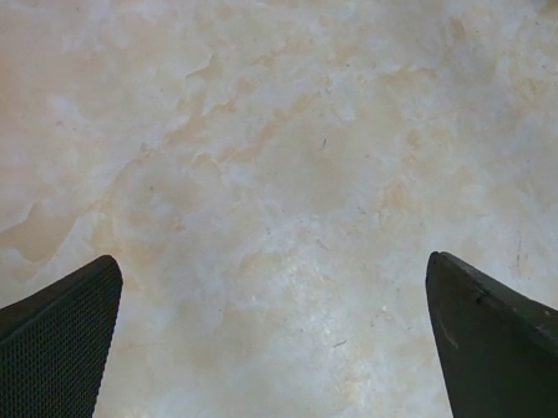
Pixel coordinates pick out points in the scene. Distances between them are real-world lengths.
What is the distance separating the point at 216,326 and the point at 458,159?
22.1 cm

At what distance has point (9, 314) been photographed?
0.100 m

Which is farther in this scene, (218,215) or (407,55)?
(407,55)

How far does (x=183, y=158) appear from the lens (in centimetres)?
33.5

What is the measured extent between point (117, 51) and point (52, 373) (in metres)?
0.275

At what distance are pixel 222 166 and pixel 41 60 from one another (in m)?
0.126

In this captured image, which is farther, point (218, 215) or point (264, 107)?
point (264, 107)

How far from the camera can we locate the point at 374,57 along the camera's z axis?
1.314 feet

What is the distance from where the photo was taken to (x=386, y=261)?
1.202 ft

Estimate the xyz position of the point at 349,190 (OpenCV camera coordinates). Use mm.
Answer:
(48, -13, 369)

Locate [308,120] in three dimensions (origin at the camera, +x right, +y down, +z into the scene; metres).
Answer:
(0.020, -0.062, 0.371)

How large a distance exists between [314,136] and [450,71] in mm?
135

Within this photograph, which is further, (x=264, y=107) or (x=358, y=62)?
(x=358, y=62)

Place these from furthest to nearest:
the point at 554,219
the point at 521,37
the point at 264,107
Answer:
the point at 521,37 > the point at 554,219 > the point at 264,107

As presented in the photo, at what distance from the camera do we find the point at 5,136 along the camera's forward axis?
0.996ft

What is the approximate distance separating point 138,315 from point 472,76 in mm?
312

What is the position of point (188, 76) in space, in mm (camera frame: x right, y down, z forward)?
(-59, -87, 349)

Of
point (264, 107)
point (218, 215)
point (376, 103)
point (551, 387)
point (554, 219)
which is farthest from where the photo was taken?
point (554, 219)

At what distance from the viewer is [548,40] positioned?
1.531 ft

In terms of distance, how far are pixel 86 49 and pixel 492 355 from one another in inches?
12.01

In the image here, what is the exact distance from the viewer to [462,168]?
0.405m

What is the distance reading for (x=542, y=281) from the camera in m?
0.406

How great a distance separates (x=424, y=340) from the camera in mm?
363
